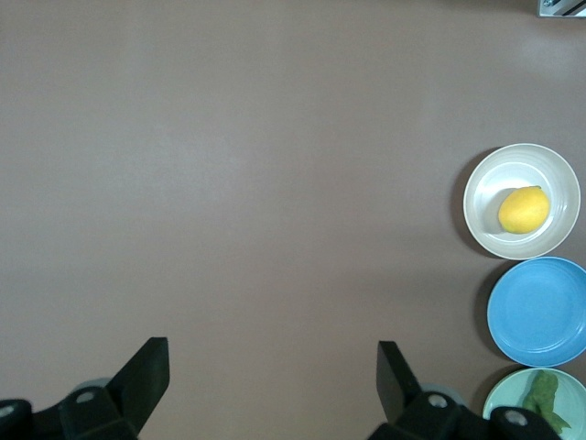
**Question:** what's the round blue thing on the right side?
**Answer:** It's a blue plate or shallow dish.

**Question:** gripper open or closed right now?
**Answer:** open, fingers apart

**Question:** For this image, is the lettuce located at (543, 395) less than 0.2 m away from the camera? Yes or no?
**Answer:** no

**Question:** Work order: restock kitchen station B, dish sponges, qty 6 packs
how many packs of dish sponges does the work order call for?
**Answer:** 6 packs

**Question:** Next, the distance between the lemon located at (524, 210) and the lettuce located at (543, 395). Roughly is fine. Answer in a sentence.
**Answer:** It comes to 0.34 m.

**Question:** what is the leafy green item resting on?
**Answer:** It's on the pale mint plate at the bottom right.

